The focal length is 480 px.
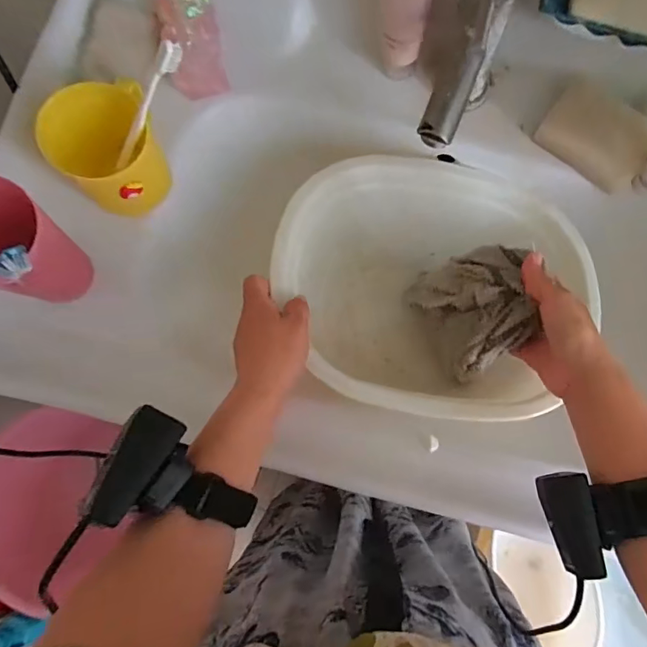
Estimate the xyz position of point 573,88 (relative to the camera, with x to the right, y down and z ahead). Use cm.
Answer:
(25.1, -23.5, 46.5)

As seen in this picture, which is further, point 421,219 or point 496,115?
point 421,219

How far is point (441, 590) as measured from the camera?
1.361 ft

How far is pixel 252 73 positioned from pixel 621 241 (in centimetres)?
42.1

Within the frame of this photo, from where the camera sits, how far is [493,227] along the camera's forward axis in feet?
1.762

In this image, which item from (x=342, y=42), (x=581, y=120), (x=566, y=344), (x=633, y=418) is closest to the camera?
(x=633, y=418)

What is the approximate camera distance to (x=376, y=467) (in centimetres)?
41.9

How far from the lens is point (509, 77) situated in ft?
1.601

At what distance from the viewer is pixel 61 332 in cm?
53.7

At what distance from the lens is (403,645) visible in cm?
29.8

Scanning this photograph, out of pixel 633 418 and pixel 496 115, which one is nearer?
pixel 633 418

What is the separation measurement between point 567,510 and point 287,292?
293 millimetres

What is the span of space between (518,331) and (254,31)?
399mm

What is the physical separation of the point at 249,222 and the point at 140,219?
11.3 cm

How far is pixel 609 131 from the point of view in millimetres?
455

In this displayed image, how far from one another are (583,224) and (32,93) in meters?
0.550

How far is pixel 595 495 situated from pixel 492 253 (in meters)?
0.221

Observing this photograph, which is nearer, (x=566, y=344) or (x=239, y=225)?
(x=566, y=344)

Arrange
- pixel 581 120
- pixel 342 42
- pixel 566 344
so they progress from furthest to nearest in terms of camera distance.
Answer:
pixel 342 42 > pixel 581 120 > pixel 566 344

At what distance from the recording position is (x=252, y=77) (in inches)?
20.81

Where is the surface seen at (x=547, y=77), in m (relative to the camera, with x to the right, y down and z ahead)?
(0.229, -0.249, 0.475)

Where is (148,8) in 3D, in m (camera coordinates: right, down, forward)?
(-0.168, -0.312, 0.518)

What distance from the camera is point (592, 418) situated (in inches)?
13.31
